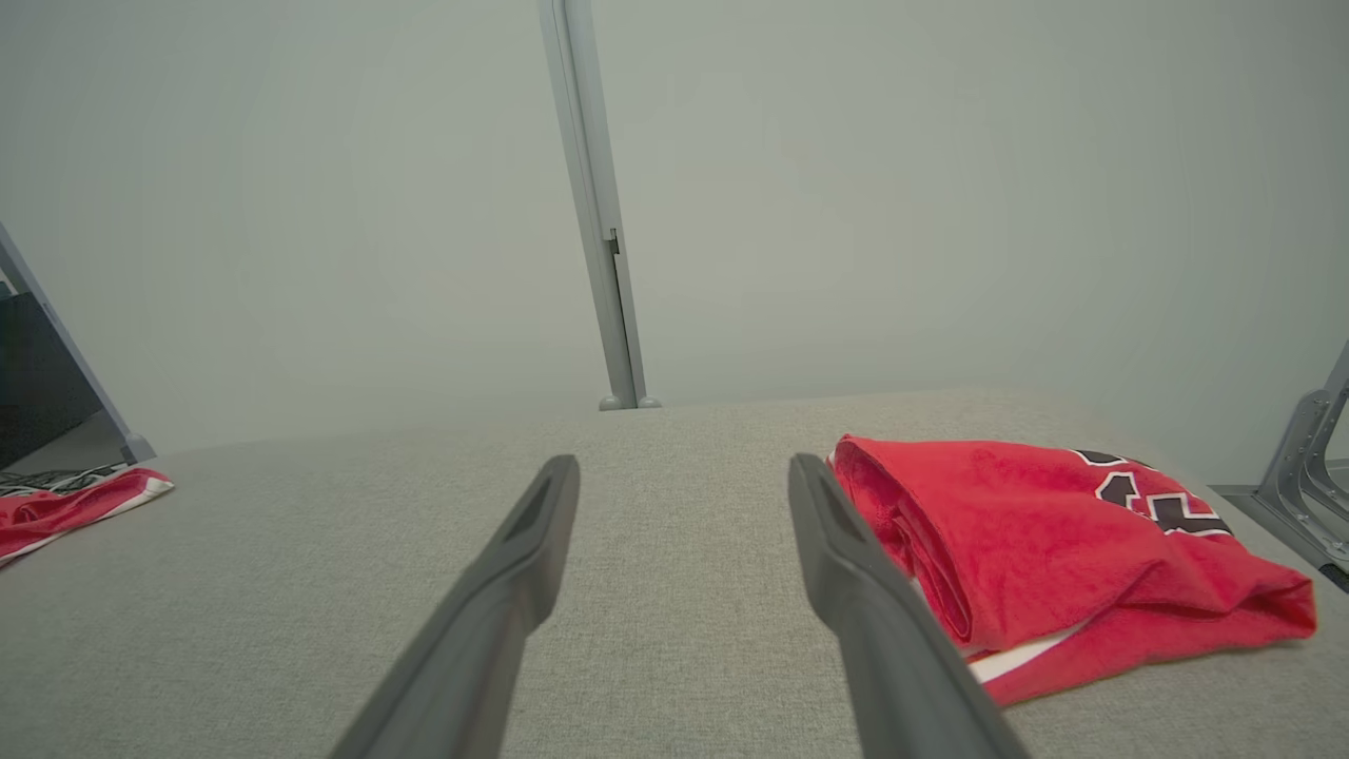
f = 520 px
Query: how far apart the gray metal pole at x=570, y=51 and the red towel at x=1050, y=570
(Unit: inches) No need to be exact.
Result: 29 inches
